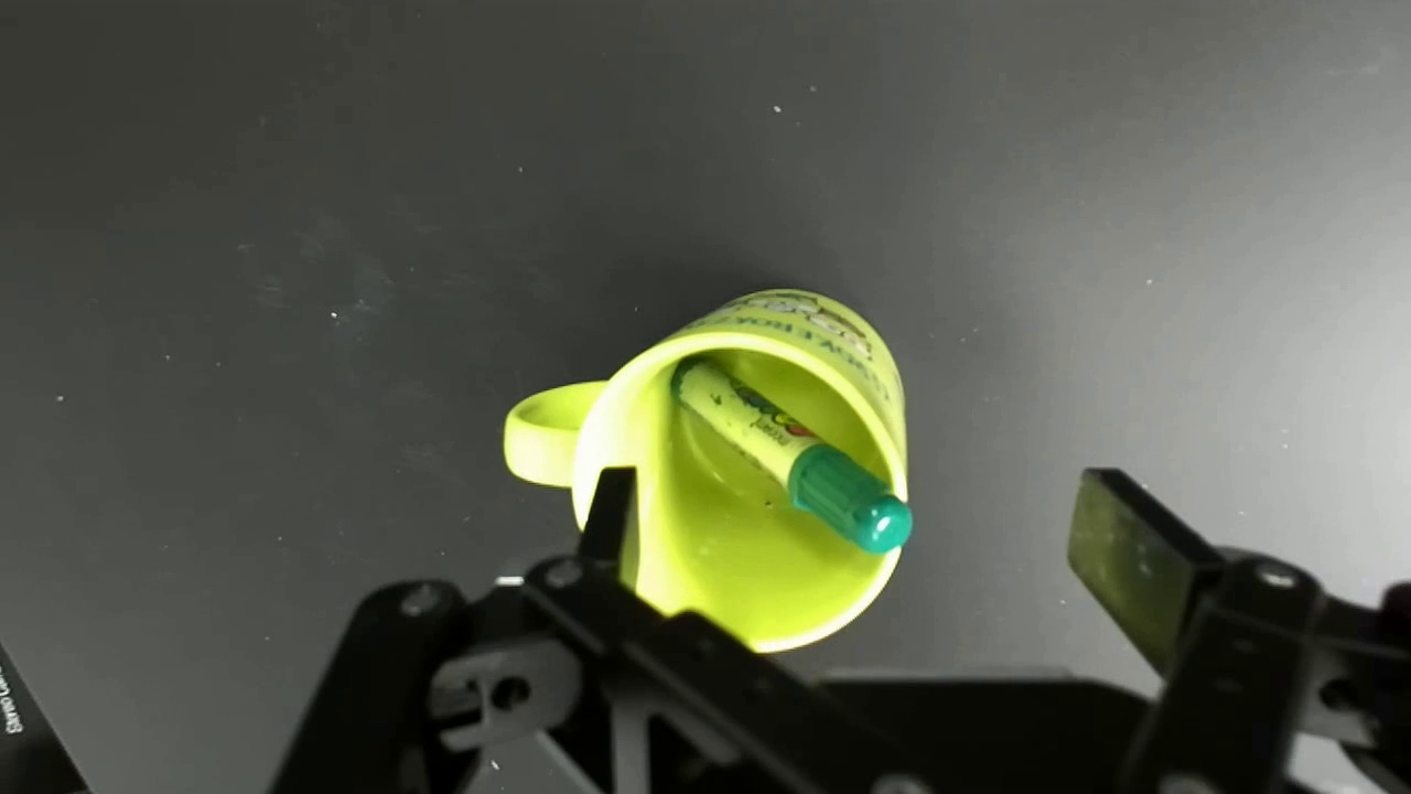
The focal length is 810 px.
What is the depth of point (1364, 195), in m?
0.238
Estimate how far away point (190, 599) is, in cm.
39.2
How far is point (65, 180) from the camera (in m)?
0.345
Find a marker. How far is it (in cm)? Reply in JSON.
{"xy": [761, 424], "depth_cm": 22.7}
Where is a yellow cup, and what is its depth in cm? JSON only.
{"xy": [717, 562], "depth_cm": 25.1}
